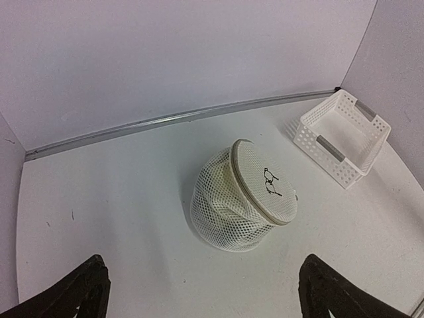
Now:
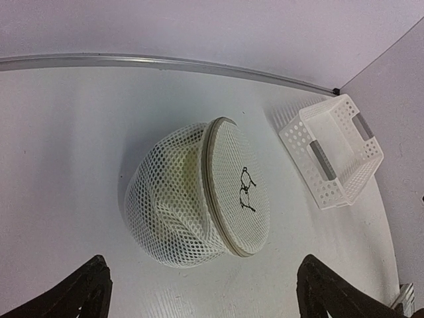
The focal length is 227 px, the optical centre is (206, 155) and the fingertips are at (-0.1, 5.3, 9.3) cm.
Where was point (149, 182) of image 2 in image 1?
[204, 191]
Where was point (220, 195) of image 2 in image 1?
[251, 187]
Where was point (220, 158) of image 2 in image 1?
[244, 164]
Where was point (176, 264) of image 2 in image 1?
[235, 244]
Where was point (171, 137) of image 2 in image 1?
[210, 161]
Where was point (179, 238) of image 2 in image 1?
[231, 221]
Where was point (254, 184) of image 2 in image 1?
[276, 178]
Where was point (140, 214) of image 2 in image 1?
[203, 216]
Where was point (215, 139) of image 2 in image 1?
[237, 153]
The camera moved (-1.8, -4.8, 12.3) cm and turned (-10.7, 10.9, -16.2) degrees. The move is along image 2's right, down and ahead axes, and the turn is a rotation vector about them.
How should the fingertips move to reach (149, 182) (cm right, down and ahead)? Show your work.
Same point in image 1: (204, 191)
Lens distortion: small
With the camera's turn undone = (204, 191) rotated by (10.7, -10.9, 16.2) degrees = (157, 141)
Disparity in y = 141 - 182 = -41 px
Pixels from centre = 141 - 155 = -14 px
Depth = (focal length × move down - pixels from centre × move ahead) / disparity = (227 × (-4.8) - (-14) × 12.3) / (-41) = (-1089.6 - (-172.2)) / (-41) = -917.4 / (-41) = 22.4 cm
Right of the camera ≈ -5.8 cm
Down from the camera ≈ 2.7 cm
From the fingertips = (right, down, depth) - fingertips = (-5.8, 2.7, 22.4) - (-0.1, 5.3, 9.3) = (-5.7, -2.6, 13.1) cm
Between the fingers? no
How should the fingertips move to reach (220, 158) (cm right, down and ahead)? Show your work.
Same point in image 1: (244, 164)
Lens distortion: small
With the camera's turn undone = (244, 164) rotated by (10.7, -10.9, 16.2) degrees = (203, 126)
Disparity in y = 126 - 158 = -32 px
Pixels from centre = 126 - 155 = -29 px
Depth = (focal length × move down - pixels from centre × move ahead) / disparity = (227 × (-4.8) - (-29) × 12.3) / (-32) = (-1089.6 - (-356.7)) / (-32) = -732.9 / (-32) = 22.9 cm
Right of the camera = (x - centre x) × depth / focal length = (220 - 206) × 22.9 / 227 = 1.4 cm
Down from the camera = (y - centre y) × depth / focal length = (158 - 155) × 22.9 / 227 = 0.3 cm
From the fingertips = (right, down, depth) - fingertips = (1.4, 0.3, 22.9) - (-0.1, 5.3, 9.3) = (1.5, -5.0, 13.6) cm
Between the fingers? no
